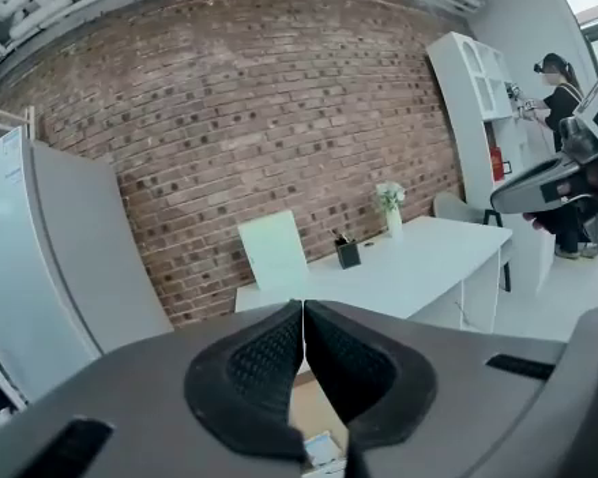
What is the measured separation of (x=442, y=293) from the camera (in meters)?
0.590

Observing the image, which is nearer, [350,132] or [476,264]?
[476,264]

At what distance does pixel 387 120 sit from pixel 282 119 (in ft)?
2.260

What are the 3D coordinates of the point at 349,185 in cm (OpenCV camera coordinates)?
(28.7, -29.6, 111.4)

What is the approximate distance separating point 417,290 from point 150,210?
116.2 cm

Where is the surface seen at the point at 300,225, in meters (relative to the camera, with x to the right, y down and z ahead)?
(0.007, -0.071, 1.077)

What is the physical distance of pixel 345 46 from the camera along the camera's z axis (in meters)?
0.919

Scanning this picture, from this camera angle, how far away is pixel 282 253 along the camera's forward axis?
0.943m

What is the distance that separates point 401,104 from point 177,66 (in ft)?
4.509

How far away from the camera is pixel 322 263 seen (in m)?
1.078

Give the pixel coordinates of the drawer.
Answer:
(315, 406)

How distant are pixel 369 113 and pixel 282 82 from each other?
1.825 ft

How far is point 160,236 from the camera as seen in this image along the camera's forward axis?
886 millimetres

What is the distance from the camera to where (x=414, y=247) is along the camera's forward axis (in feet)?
3.038

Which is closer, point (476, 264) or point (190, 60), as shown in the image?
point (476, 264)

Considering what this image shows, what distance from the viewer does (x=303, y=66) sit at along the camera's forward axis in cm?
88.5

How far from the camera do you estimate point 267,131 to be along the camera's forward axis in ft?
3.025

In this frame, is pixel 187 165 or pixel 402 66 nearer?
pixel 187 165
